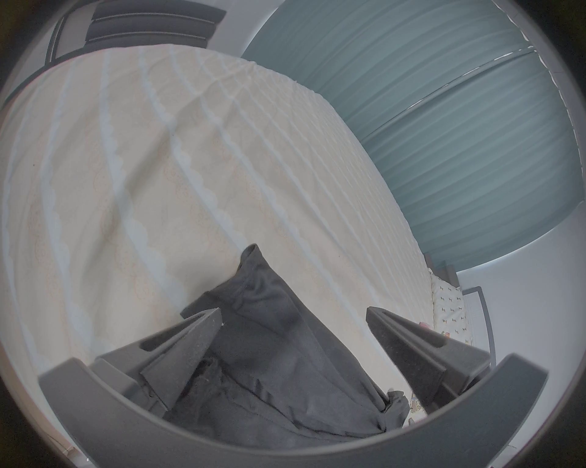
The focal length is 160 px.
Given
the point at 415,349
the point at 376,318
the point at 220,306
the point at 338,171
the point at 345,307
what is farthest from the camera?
the point at 338,171

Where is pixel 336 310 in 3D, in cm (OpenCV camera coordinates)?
(6.5, 11.3, 21.7)

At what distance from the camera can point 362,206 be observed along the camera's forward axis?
43.6 cm

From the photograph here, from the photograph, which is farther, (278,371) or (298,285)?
(298,285)

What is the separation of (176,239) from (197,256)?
0.024 m

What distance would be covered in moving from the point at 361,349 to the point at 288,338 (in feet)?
0.555

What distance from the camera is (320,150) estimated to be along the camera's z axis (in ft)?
1.291

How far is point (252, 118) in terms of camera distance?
0.847ft

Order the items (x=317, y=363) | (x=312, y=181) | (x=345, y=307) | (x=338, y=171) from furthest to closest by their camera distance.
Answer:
(x=338, y=171) → (x=312, y=181) → (x=345, y=307) → (x=317, y=363)

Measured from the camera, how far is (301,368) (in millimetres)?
143

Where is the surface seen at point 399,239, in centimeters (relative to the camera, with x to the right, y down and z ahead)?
(48.8, 2.3, 64.0)

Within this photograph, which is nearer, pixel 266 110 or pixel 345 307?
pixel 345 307

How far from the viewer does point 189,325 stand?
64 mm

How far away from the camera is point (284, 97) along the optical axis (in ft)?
1.379

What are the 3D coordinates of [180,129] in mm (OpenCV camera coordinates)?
(-140, -131, 150)

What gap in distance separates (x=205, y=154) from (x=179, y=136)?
0.041 meters

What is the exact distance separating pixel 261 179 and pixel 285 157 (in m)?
0.092

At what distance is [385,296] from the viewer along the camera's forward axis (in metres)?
0.342

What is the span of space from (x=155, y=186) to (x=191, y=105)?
0.505 ft

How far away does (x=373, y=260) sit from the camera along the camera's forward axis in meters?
0.356

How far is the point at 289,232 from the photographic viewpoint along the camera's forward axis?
21.2 centimetres

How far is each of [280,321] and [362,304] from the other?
0.618 feet

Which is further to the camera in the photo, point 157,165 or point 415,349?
point 157,165
